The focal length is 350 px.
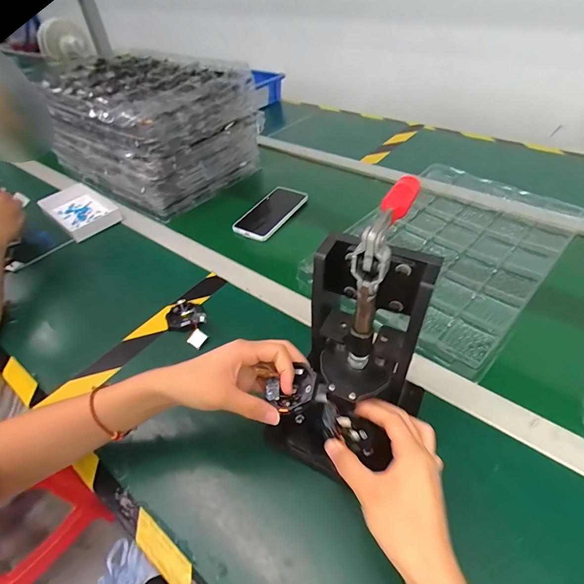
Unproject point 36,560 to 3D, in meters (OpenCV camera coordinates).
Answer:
(-0.603, 0.635, 0.837)

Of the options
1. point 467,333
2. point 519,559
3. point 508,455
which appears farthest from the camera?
point 467,333

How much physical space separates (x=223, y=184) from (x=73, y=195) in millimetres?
327

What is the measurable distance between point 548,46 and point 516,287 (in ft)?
4.798

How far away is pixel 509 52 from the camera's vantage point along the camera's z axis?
4.900ft

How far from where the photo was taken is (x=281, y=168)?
3.085ft

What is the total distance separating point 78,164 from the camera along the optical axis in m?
0.816

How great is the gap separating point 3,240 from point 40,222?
76mm

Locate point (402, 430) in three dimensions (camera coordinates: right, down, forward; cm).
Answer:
(9.1, 11.5, 29.3)

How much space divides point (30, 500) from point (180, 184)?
40.98 inches

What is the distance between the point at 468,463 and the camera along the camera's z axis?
0.348 m

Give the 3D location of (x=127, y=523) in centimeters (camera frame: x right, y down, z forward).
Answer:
(-15.9, 22.4, 34.3)

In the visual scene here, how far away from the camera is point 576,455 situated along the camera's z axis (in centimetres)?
35.5

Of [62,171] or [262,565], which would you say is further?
[62,171]

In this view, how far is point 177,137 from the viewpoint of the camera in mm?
673

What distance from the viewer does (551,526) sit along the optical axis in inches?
12.29

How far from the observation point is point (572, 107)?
4.868 ft

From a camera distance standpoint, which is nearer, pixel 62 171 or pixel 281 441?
pixel 281 441

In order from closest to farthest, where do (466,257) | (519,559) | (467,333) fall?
(519,559) < (467,333) < (466,257)

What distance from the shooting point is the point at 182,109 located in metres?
0.666

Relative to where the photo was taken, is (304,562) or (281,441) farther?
(281,441)

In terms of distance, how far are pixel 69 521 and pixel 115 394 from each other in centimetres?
82.0

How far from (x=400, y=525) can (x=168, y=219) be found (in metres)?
0.660
